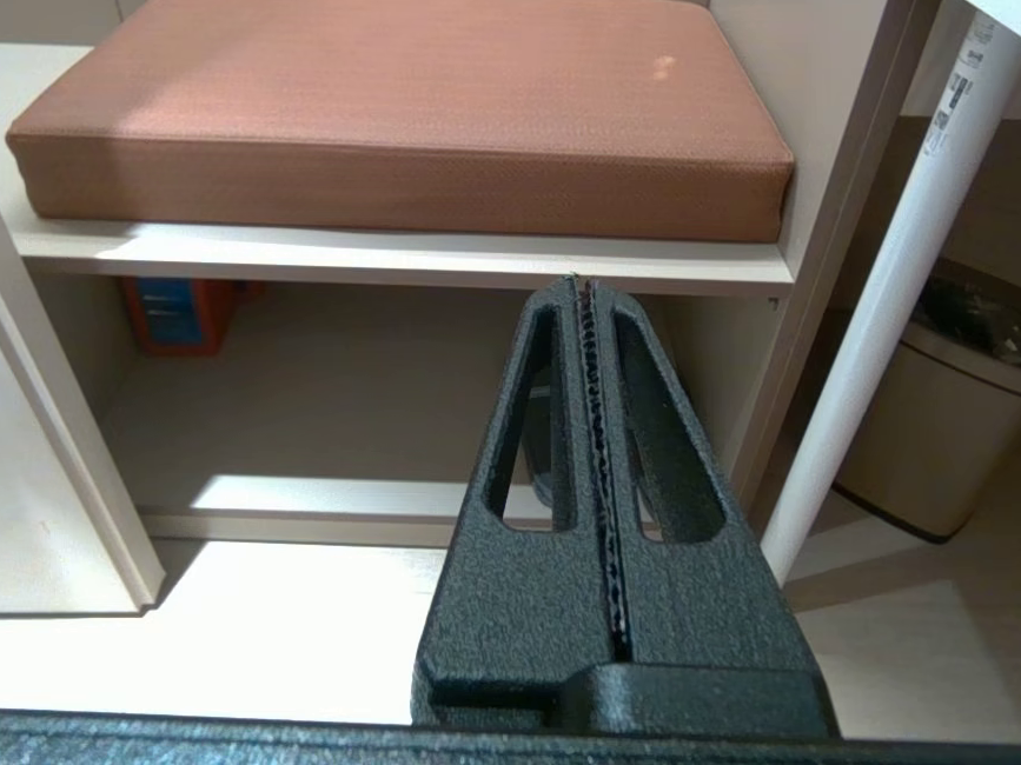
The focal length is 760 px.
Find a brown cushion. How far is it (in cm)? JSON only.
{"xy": [409, 95], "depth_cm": 72.4}
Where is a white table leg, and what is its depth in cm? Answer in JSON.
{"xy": [896, 283], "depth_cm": 57.4}
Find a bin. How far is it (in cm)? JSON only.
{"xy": [940, 413], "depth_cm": 88.0}
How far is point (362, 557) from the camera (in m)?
0.947
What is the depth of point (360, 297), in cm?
121.3
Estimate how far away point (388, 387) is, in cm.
108.1
